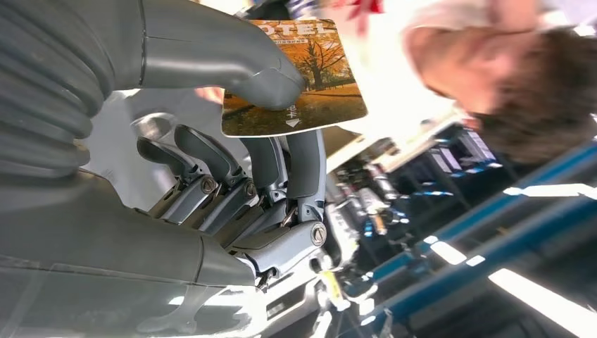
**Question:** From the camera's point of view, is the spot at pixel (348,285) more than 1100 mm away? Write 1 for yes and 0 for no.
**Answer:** 1

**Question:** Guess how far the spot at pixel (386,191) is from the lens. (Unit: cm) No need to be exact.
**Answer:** Around 365 cm.

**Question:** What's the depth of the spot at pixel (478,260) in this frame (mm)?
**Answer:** Around 3126 mm.

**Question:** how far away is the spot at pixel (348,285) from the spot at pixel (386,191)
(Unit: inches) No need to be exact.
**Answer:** Around 76 in.

